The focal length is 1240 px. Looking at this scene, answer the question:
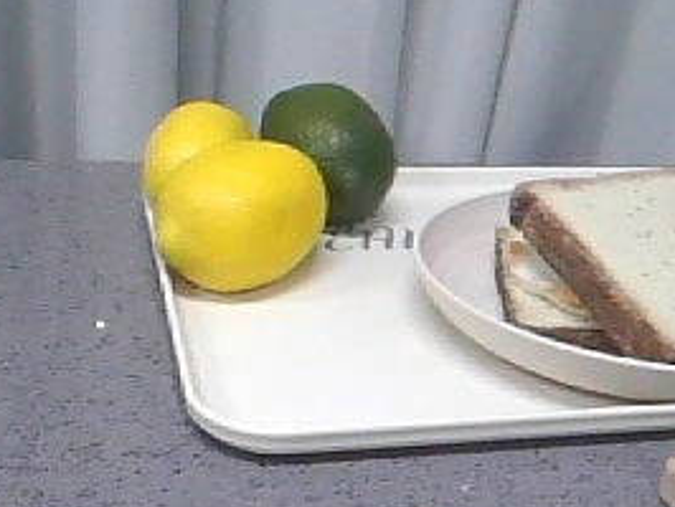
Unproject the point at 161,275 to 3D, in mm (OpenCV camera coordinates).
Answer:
(-75, 9, 529)

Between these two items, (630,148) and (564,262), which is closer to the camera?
(564,262)

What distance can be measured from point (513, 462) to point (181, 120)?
24.6cm

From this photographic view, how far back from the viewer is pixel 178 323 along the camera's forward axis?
0.485m

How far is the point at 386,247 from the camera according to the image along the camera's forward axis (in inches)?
23.68

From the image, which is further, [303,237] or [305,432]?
[303,237]

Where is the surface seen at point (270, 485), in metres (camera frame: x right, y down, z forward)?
(-0.023, 0.078, 0.413)

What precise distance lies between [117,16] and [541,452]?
1.176ft

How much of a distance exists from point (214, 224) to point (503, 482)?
0.166 metres

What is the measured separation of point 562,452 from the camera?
44.6 cm

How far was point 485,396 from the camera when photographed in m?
0.475

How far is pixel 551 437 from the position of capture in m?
0.455

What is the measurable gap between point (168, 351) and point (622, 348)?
6.97 inches

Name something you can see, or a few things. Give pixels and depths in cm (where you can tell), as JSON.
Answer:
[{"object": "tray", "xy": [323, 363], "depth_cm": 49.1}, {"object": "lime", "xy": [328, 148], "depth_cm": 58.7}, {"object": "round white plate", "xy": [473, 287]}]

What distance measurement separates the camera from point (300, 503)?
40.5cm

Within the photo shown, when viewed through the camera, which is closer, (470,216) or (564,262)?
(564,262)

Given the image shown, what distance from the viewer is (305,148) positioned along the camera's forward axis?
1.932 ft

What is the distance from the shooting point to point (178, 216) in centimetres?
51.8
